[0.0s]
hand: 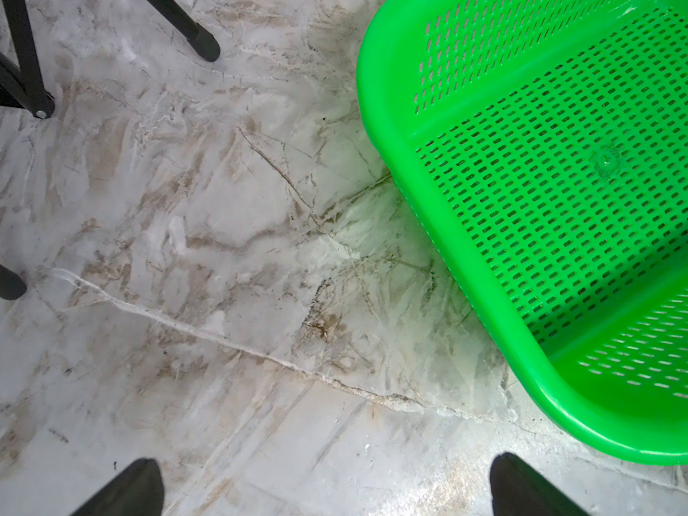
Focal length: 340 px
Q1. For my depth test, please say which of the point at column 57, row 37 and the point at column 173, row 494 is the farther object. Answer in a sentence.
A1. The point at column 57, row 37 sits farther back.

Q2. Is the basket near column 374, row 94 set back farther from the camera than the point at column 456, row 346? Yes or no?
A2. No.

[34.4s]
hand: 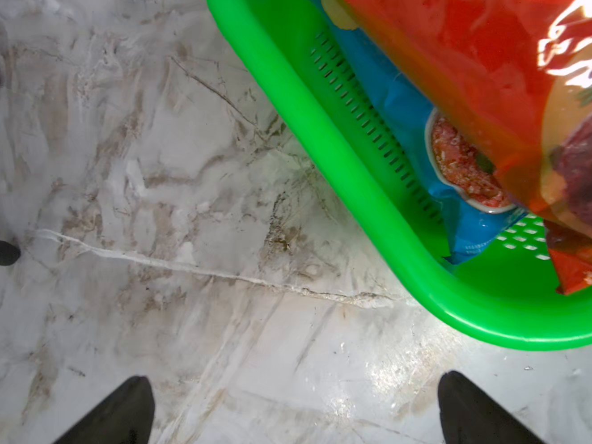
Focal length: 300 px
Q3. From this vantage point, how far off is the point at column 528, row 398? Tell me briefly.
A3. 212 mm or so.

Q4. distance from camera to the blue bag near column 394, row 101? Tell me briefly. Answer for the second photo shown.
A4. Approximately 165 mm.

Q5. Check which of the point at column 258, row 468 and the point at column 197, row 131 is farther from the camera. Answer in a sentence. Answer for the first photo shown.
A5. The point at column 197, row 131 is deeper.

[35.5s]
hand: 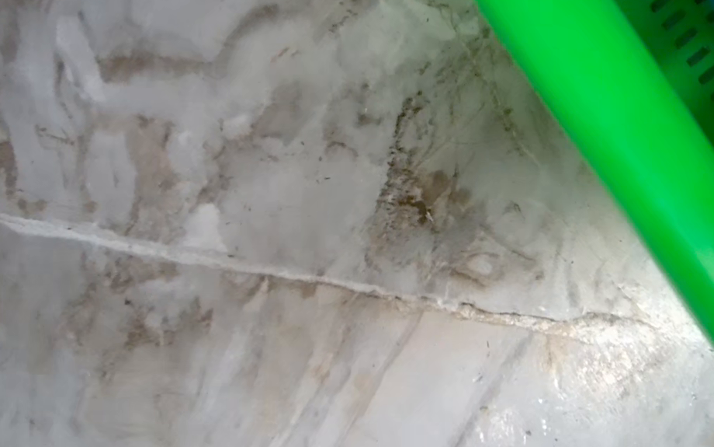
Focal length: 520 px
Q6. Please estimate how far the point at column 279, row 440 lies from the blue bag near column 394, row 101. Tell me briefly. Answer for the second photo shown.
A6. Straight line: 236 mm.

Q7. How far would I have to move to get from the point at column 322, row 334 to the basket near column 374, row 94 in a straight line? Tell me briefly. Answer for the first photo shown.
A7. About 152 mm, straight-line.

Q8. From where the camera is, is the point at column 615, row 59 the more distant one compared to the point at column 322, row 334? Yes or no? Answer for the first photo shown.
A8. Yes.

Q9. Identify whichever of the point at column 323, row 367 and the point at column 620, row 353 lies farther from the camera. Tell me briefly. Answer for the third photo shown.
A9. Probably the point at column 323, row 367.

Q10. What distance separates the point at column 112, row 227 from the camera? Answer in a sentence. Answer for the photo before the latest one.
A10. The depth is 243 mm.

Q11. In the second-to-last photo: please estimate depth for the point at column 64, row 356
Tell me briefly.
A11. Depth: 247 mm.

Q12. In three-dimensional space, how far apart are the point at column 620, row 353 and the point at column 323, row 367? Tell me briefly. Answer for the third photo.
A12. Close to 106 mm.

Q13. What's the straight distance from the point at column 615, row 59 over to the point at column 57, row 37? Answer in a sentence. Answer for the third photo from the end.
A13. It's about 465 mm.

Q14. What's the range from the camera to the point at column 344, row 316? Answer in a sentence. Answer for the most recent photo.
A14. The depth is 194 mm.

